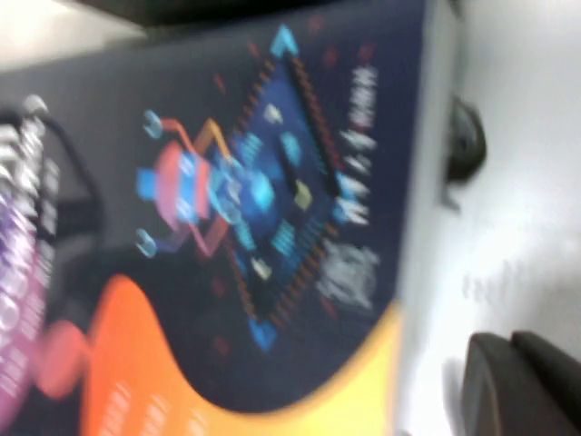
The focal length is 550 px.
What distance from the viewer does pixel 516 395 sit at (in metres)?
0.09

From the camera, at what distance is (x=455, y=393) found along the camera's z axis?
17.4cm

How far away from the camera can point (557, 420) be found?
0.272 ft

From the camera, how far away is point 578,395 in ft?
0.30

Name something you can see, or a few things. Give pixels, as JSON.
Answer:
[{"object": "cover", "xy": [227, 183]}]

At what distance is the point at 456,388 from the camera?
6.85 inches
